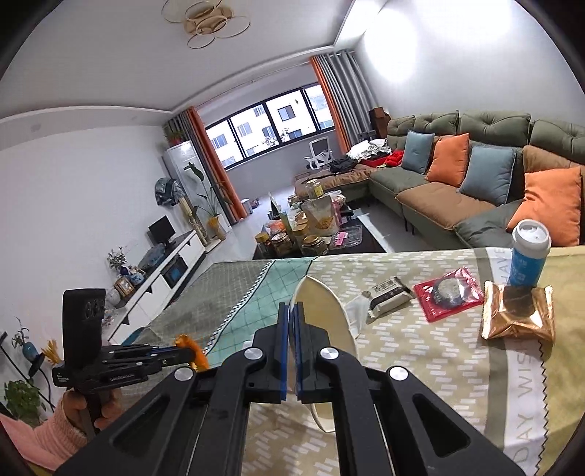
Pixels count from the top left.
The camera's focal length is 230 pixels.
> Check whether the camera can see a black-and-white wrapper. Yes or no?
yes
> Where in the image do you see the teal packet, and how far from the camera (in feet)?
not in frame
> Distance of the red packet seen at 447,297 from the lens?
approx. 0.7 feet
